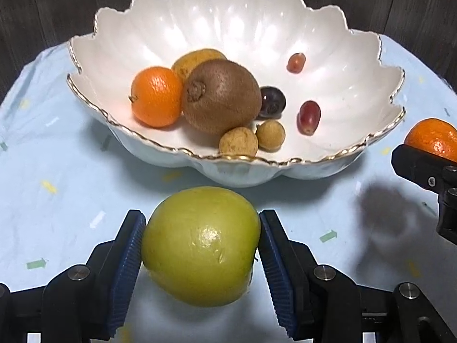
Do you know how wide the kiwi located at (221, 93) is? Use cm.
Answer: 5.6 cm
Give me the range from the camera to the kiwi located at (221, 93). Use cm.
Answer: 19.1 cm
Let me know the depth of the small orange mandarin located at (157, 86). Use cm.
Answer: 20.9 cm
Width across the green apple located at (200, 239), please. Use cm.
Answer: 3.9 cm
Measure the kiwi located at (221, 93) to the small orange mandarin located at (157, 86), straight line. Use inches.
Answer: 1.9 in
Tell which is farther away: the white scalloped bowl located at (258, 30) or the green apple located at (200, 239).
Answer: the white scalloped bowl
